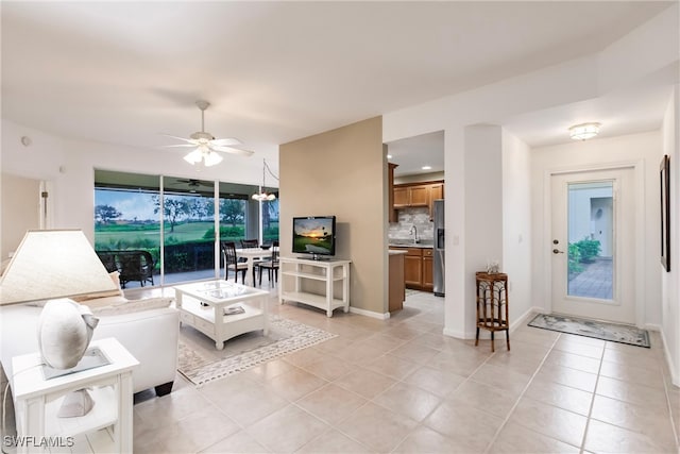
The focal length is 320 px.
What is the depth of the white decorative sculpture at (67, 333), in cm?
141.3
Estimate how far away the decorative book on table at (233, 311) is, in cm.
365.8
